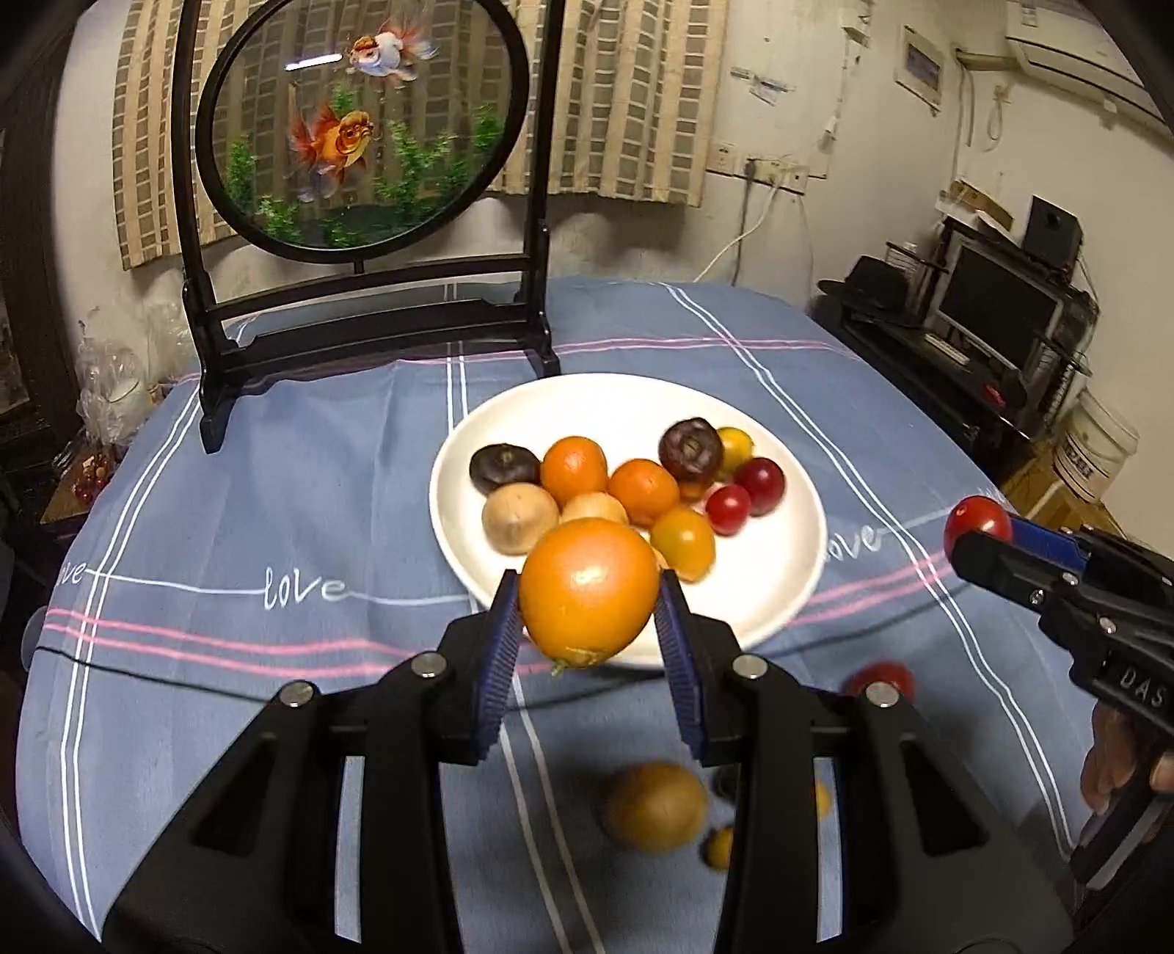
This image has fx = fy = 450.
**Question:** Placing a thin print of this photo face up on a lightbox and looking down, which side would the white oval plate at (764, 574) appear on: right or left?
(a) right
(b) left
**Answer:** a

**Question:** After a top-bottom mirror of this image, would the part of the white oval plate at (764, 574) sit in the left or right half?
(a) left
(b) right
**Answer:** b

